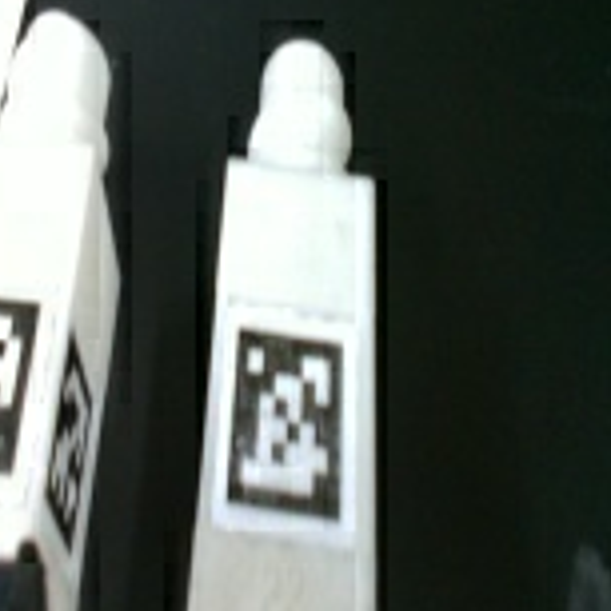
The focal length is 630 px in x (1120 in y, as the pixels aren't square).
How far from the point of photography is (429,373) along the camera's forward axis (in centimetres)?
15.1

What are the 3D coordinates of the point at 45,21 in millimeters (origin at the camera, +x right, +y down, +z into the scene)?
(-61, -37, 144)

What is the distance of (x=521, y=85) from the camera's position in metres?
0.180

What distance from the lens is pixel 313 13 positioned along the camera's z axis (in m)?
0.183

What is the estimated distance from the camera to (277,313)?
0.391ft

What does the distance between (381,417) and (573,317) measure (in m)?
0.051

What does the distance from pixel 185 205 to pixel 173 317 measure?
1.9 centimetres

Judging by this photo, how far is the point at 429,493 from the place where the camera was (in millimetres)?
142

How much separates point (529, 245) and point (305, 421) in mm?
80

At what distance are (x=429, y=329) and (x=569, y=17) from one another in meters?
0.078

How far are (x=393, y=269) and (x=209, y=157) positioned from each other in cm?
5.0

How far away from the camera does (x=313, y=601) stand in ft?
0.338

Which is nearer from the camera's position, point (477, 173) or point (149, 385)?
point (149, 385)

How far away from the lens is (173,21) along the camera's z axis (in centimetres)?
17.8

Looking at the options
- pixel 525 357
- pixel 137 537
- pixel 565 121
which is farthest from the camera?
pixel 565 121

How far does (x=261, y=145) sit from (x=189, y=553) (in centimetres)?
5.2

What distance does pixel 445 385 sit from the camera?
0.495ft

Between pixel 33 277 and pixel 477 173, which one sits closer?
pixel 33 277

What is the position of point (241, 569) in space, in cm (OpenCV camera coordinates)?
(-1.1, 2.4, 10.4)

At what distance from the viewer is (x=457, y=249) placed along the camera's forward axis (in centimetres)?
16.2

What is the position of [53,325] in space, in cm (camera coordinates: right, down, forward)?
(-4.7, 0.2, 11.5)

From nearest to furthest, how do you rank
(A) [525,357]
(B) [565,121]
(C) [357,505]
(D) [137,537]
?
(C) [357,505] < (D) [137,537] < (A) [525,357] < (B) [565,121]

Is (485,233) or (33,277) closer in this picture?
(33,277)
